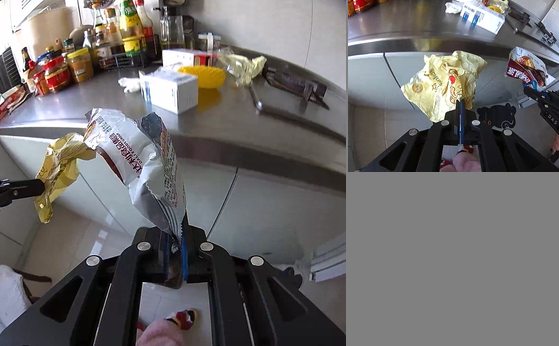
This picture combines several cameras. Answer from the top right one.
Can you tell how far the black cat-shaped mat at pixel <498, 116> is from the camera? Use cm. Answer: Maybe 98.5 cm.
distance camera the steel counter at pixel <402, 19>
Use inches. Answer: Roughly 6.8 in from the viewpoint.
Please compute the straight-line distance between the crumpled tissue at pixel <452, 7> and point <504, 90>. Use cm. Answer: Just about 56.9 cm.
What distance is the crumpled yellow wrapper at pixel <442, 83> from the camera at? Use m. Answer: Depth: 0.141 m.
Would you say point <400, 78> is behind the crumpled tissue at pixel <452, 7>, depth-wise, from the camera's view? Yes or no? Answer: Yes.
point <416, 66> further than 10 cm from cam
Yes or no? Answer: Yes.
